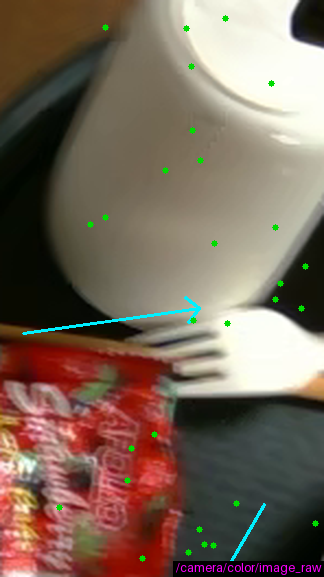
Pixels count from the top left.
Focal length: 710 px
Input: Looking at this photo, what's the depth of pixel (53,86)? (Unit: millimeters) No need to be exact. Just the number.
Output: 225
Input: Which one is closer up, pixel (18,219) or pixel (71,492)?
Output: pixel (71,492)
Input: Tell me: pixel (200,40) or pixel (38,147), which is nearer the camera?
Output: pixel (200,40)
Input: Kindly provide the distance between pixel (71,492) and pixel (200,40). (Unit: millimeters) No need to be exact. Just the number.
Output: 111
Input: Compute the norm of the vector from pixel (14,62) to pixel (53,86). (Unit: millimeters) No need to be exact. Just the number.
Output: 36
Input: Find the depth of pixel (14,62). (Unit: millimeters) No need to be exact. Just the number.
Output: 252
